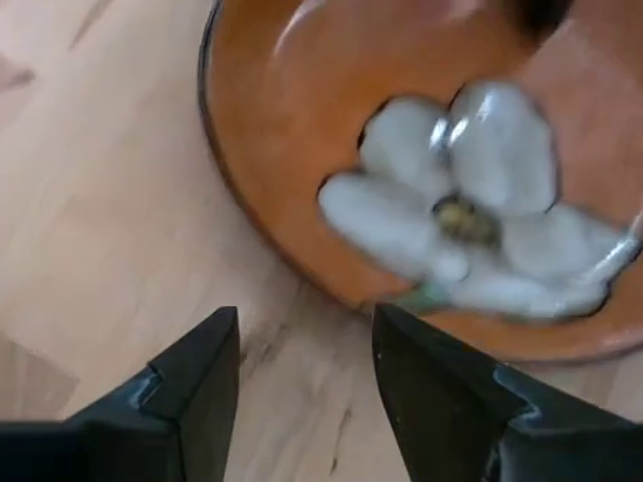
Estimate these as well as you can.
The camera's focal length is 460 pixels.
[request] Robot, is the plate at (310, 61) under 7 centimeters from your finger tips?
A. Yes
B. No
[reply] B
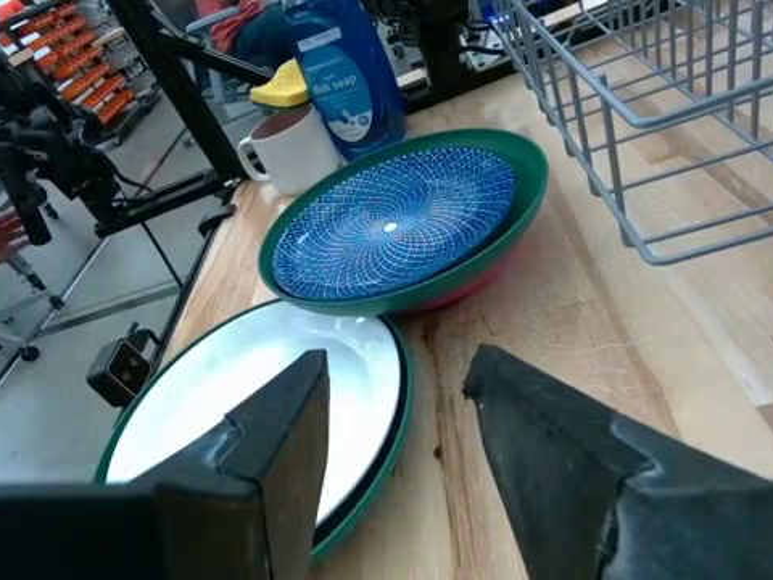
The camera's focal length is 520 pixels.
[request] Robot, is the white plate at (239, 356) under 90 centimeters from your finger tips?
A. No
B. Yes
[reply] B
